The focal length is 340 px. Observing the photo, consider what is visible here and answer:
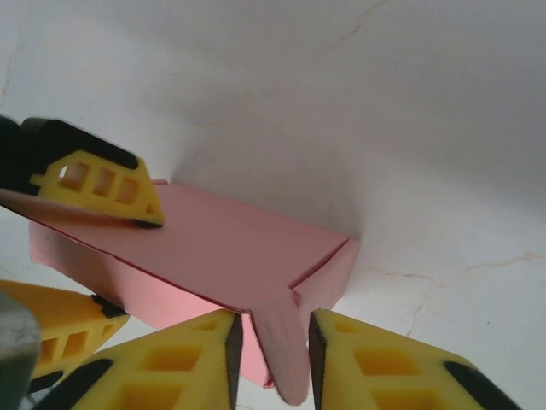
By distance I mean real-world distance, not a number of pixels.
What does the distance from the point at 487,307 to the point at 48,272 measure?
37.3 cm

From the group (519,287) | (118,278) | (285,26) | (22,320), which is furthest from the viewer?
(285,26)

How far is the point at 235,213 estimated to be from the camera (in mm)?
211

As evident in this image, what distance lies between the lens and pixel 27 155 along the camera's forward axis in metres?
0.108

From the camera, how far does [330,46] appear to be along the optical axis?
0.712ft

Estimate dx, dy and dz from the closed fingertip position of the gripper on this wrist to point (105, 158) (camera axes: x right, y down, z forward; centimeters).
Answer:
(-6.7, -5.2, 3.8)

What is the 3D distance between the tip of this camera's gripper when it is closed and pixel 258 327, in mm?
11

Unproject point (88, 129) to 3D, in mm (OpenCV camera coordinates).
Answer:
(-171, -71, 311)

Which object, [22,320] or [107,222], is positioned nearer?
[22,320]

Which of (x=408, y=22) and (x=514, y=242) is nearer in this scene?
(x=514, y=242)

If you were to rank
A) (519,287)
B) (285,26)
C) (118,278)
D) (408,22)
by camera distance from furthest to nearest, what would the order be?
(285,26) > (408,22) > (519,287) > (118,278)

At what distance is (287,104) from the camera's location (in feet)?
0.753

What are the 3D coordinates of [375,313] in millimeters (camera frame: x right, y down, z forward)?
(64, 66, 204)

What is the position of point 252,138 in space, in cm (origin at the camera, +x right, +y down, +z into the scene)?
(-1.4, -4.7, 24.0)

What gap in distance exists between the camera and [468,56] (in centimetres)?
18.5

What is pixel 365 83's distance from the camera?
0.208 metres

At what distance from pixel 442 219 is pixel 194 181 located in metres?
0.174

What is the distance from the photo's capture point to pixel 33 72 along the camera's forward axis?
34.7 centimetres

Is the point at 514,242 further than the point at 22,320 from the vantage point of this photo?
Yes

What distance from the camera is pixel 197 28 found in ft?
0.857

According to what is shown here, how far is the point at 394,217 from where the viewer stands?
0.200 m

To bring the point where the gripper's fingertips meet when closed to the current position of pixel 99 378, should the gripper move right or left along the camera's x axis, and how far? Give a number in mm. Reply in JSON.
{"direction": "left", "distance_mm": 31}

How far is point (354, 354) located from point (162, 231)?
114mm

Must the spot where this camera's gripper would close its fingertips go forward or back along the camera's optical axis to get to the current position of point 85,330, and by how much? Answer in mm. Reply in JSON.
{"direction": "forward", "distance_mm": 45}

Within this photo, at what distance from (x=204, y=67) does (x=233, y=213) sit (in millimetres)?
125

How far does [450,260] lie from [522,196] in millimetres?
49

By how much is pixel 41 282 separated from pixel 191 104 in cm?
24.4
